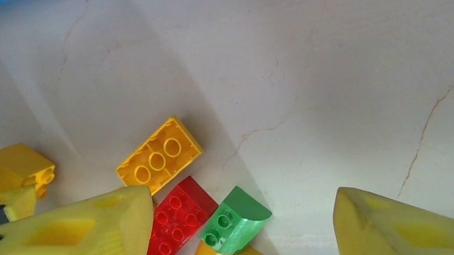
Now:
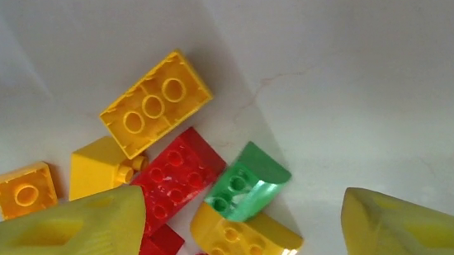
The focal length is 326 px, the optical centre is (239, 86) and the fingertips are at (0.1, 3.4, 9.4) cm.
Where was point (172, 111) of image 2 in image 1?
[172, 164]
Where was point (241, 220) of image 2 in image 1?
[230, 253]
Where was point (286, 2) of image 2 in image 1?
[256, 73]
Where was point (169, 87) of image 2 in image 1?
[169, 145]
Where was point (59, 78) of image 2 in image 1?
[84, 140]
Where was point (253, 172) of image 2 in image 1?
[236, 211]
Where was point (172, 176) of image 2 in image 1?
[174, 217]
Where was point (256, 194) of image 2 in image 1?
[242, 230]
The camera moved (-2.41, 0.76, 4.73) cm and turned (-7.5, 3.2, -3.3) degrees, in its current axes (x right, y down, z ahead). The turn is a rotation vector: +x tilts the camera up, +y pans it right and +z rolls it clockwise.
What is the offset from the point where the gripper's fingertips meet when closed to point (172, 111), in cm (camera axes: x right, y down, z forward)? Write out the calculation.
Same point in image 1: (172, 164)
Lens distortion: small
Corrected for the turn = (172, 164) rotated by (7.5, -3.2, 3.3) degrees = (151, 116)
Parallax in x = 151 - 172 = -21 px
Pixels from centre = 151 - 239 = -88 px
Depth = (focal length · move right - pixels from centre · move ahead) / parallax = (326 · (-2.41) - (-88) · 4.73) / (-21) = (-785.66 - (-416.24)) / (-21) = -369.42 / (-21) = 17.6 cm
Right of the camera = (x - centre x) · depth / focal length = (172 - 239) · 17.6 / 326 = -3.6 cm
Down from the camera = (y - centre y) · depth / focal length = (111 - 86) · 17.6 / 326 = 1.3 cm
Offset = (right, down, depth) - fingertips = (-3.6, 1.3, 17.6) - (0.1, 3.4, 9.4) = (-3.7, -2.1, 8.2) cm
Between the fingers? no
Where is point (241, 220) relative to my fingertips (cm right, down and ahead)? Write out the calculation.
Same point in image 1: (230, 253)
Lens distortion: small
Corrected for the turn = (230, 253) rotated by (7.5, -3.2, 3.3) degrees = (205, 202)
Parallax in x = 205 - 241 = -36 px
Pixels from centre = 205 - 239 = -34 px
Depth = (focal length · move right - pixels from centre · move ahead) / parallax = (326 · (-2.41) - (-34) · 4.73) / (-36) = (-785.66 - (-160.82)) / (-36) = -624.84 / (-36) = 17.4 cm
Right of the camera = (x - centre x) · depth / focal length = (241 - 239) · 17.4 / 326 = 0.1 cm
Down from the camera = (y - centre y) · depth / focal length = (220 - 86) · 17.4 / 326 = 7.2 cm
Offset = (right, down, depth) - fingertips = (0.1, 7.2, 17.4) - (0.1, 3.4, 9.4) = (0.0, 3.8, 8.0) cm
Between the fingers? no
